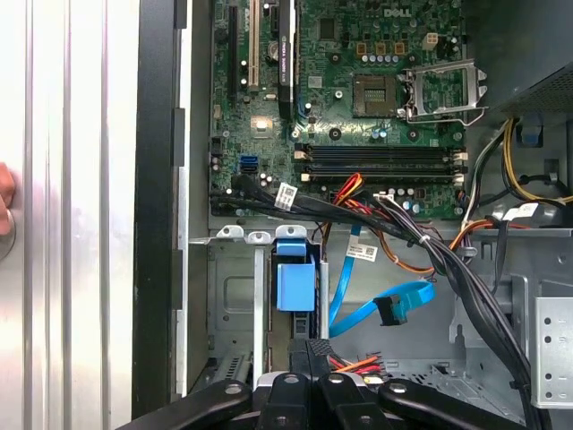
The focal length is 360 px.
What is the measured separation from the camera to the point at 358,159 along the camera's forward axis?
13.25 inches

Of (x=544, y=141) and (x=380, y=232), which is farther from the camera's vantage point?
(x=544, y=141)

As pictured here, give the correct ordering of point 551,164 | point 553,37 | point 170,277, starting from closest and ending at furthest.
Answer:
point 170,277, point 553,37, point 551,164

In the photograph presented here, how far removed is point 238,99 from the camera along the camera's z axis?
34.6cm

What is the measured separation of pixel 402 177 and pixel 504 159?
0.097m

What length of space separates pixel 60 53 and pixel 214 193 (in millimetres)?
234

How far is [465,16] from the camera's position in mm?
347

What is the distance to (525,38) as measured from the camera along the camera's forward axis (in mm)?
267

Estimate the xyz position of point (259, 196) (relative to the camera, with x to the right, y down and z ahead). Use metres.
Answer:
(-0.020, -0.018, 0.282)

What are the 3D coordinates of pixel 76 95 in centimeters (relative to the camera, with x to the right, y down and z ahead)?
(-21.6, -12.8, 36.6)

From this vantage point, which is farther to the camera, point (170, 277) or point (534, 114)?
point (534, 114)

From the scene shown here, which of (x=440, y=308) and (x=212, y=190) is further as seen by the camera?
(x=440, y=308)

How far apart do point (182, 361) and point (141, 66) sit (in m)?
0.158

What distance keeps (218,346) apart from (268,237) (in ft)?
0.657

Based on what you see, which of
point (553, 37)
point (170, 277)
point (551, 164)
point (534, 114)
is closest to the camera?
point (170, 277)

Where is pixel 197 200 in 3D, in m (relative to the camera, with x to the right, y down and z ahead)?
(-0.073, -0.016, 0.300)

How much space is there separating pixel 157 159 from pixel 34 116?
10.76 inches

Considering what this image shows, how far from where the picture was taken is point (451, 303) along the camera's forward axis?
0.355 m

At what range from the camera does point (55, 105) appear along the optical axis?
365 millimetres

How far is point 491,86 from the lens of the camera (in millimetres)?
309

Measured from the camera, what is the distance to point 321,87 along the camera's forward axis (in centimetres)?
34.6

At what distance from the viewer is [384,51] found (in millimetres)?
339
